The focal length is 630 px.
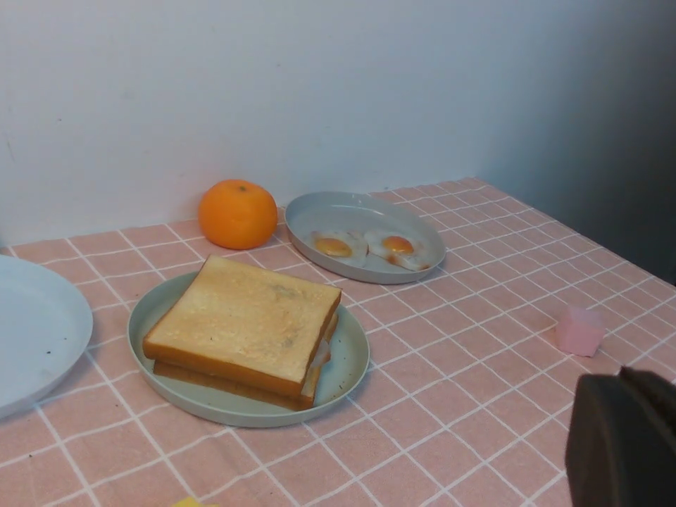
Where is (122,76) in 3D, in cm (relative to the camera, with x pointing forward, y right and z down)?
(58.1, -19.1, -15.8)

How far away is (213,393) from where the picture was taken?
0.475 meters

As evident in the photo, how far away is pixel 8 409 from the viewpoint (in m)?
0.413

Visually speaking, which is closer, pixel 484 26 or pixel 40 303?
pixel 40 303

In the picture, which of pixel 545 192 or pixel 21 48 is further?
pixel 545 192

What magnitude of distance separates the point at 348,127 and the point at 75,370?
44.2 centimetres

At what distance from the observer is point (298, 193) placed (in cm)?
78.6

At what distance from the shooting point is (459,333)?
0.644m

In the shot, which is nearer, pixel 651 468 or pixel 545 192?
pixel 651 468

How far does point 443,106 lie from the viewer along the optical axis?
86.9cm

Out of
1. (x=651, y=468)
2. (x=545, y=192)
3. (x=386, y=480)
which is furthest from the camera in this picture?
(x=545, y=192)

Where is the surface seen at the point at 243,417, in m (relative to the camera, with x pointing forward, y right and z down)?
(0.448, -0.066, 0.115)

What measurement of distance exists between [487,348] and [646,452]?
557 mm

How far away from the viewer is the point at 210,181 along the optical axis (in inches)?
27.48

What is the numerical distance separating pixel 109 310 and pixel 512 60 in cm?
65.8

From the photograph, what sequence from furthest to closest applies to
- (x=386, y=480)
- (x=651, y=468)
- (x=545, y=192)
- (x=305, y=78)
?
(x=545, y=192), (x=305, y=78), (x=386, y=480), (x=651, y=468)

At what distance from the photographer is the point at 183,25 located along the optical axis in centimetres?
59.4

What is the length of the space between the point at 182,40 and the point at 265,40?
9.0cm

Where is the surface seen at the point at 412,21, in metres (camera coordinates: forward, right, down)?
(0.760, 0.089, -0.277)

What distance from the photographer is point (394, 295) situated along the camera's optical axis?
68.0 cm

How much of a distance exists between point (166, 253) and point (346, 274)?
0.185 m

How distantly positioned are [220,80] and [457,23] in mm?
335

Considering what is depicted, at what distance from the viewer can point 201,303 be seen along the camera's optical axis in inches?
20.55
